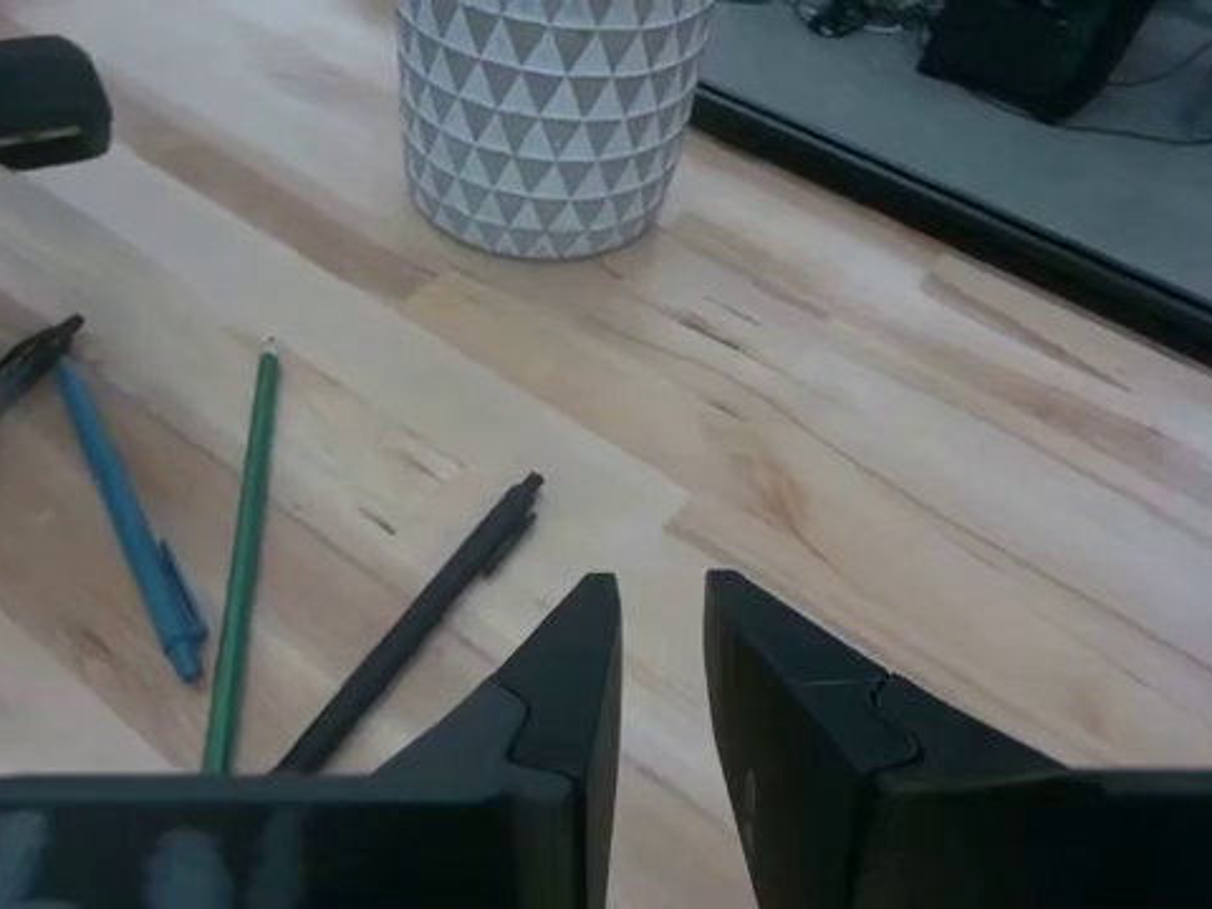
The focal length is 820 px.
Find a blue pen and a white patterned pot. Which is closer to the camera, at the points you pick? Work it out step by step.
Blue pen: pixel (167, 602), depth ~ 24.9 cm
White patterned pot: pixel (549, 84), depth ~ 31.1 cm
Compare the depths: 24.9 < 31.1
Answer: blue pen
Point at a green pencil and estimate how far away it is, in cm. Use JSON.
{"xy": [258, 453], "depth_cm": 29.0}
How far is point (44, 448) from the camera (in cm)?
28.5
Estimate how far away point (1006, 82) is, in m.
2.491
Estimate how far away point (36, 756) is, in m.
0.222
